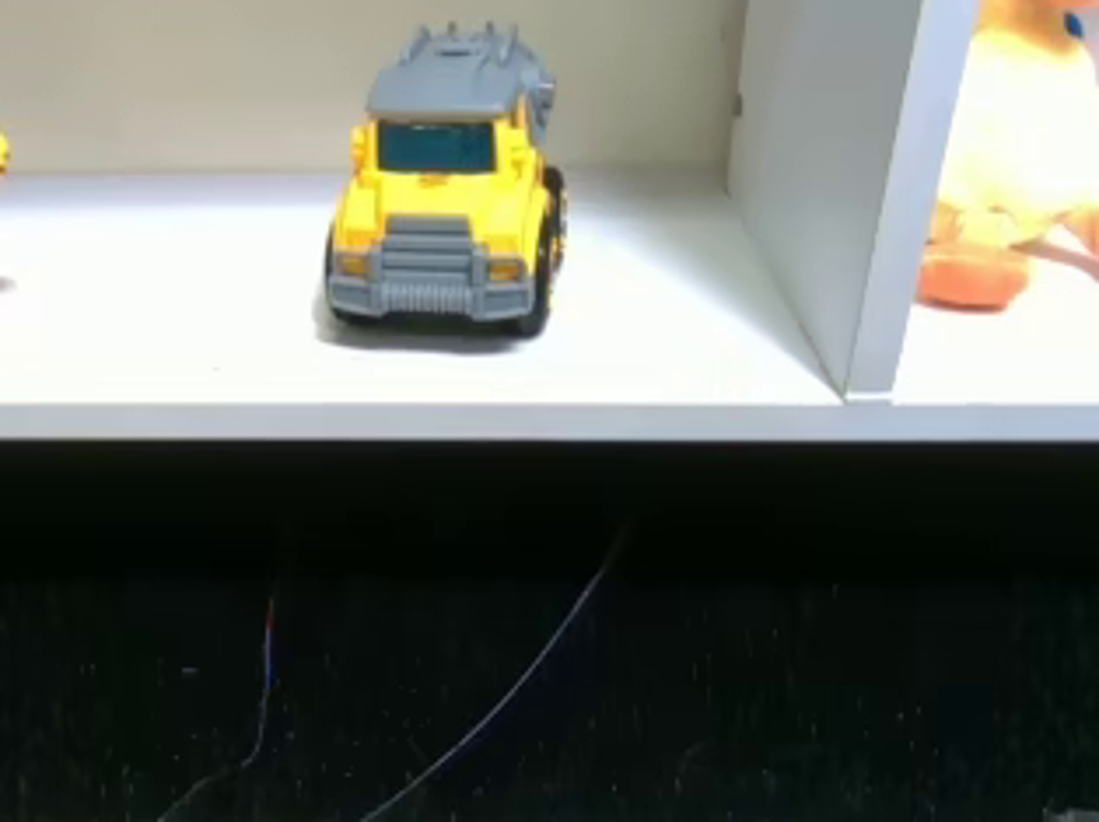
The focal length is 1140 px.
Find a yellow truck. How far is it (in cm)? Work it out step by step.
Pixel: (446, 250)
Edge pixels: (440, 316), (463, 34)
Size in pixels = √((463 − 440)² + (316 − 34)²) = 283 px
True size ≈ 7.8 cm
Depth = focal length × true size ÷ size in pixels = 1140 × 7.8 ÷ 283 = 31.4 cm
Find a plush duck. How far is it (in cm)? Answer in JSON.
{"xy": [1030, 145], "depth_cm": 34.1}
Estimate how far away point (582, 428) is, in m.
0.309
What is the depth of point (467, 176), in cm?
30.7
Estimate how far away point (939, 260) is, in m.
0.344
